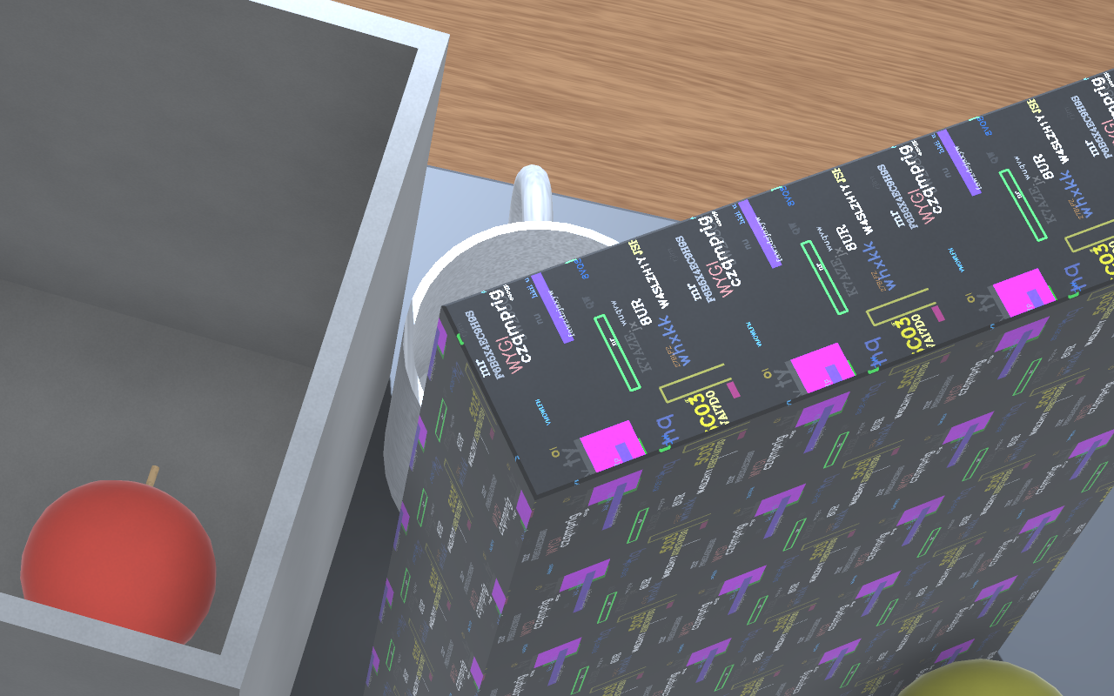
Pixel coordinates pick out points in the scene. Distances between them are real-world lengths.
[INFO] pixel (453, 424) to pixel (694, 657) straight line: 6.3 inches
[INFO] pixel (187, 565) ↔ pixel (218, 633) distance: 2.1 inches
[INFO] pixel (16, 138) depth value: 38.7 inches
[INFO] pixel (1007, 354) z-depth: 30.5 inches
